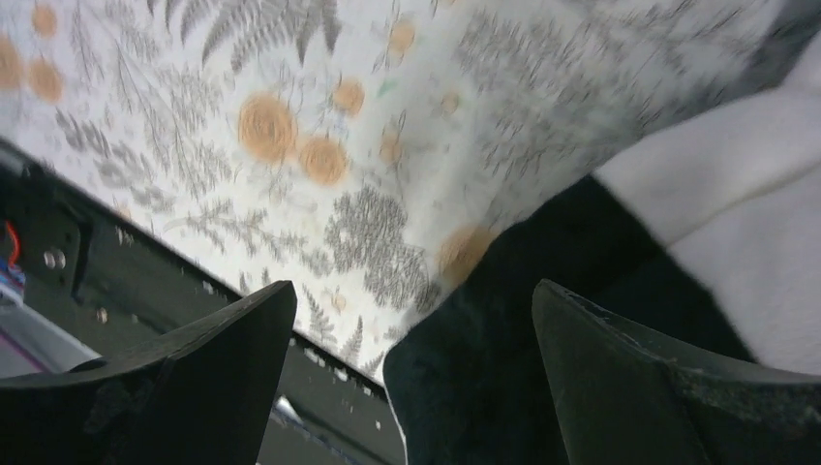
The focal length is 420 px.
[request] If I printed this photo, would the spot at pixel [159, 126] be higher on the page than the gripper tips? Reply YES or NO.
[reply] YES
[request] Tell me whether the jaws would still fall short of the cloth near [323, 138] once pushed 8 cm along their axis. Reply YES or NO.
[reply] YES
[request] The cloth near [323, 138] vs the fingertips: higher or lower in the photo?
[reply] higher
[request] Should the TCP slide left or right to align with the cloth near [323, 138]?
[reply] left
